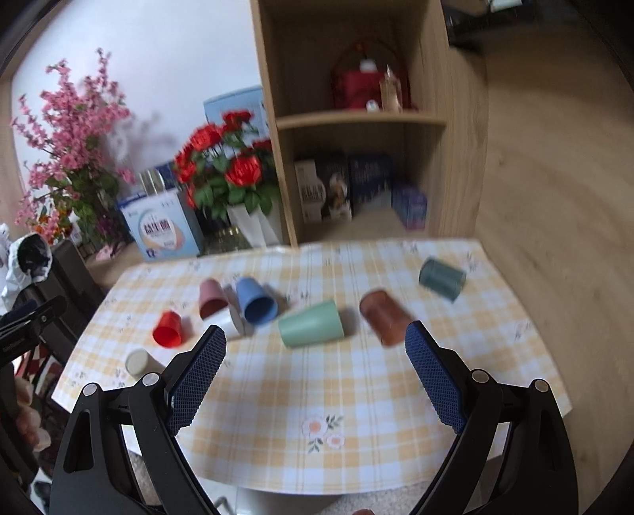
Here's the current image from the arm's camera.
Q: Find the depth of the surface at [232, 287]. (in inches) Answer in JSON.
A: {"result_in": 23.2}
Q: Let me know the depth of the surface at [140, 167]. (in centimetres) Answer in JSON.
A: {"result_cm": 86.5}
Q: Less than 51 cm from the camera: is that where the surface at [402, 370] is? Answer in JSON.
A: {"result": true}
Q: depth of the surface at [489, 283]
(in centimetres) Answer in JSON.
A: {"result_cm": 48.1}
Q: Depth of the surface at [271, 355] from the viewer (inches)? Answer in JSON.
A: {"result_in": 16.5}
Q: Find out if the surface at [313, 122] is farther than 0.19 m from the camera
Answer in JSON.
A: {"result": true}
